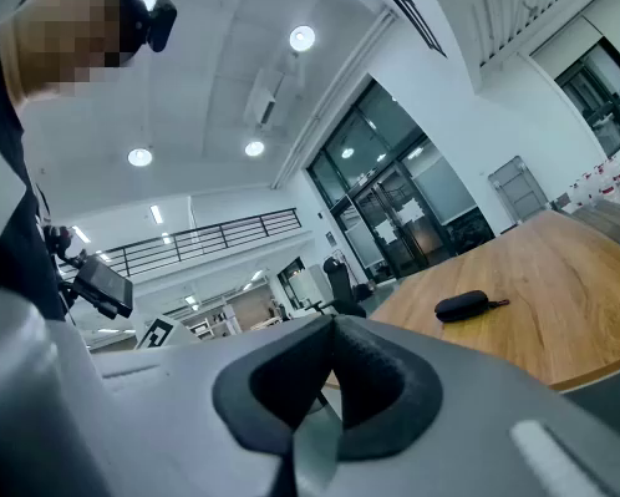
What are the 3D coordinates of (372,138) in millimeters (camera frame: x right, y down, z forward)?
(1359, -2428, 3598)

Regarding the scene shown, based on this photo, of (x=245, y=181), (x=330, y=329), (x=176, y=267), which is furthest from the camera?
(x=245, y=181)

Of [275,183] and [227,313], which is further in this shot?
[275,183]

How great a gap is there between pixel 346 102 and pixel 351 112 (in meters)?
0.374

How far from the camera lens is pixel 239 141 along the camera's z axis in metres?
4.156

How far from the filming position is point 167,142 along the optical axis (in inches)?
124.43

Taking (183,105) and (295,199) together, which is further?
(295,199)

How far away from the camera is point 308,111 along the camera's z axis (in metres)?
3.833

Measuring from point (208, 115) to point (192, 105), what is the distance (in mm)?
444

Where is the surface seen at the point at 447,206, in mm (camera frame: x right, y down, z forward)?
(2587, -754, 2936)

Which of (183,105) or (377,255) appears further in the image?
(377,255)

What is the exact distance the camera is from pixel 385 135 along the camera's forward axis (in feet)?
11.005

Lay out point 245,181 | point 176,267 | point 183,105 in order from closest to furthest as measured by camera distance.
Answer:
1. point 183,105
2. point 176,267
3. point 245,181

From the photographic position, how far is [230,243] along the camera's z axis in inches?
176.99

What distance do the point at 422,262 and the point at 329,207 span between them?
2.850 m

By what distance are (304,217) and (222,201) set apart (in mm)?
2324

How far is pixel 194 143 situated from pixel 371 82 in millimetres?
4196

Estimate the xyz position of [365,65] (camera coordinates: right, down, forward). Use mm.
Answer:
(1042, -3782, 2736)

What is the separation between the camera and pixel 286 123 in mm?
4219

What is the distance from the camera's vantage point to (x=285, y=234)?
5.113 metres

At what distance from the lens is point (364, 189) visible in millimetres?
4205

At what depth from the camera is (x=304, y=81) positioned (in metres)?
3.205

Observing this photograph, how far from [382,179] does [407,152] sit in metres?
0.813
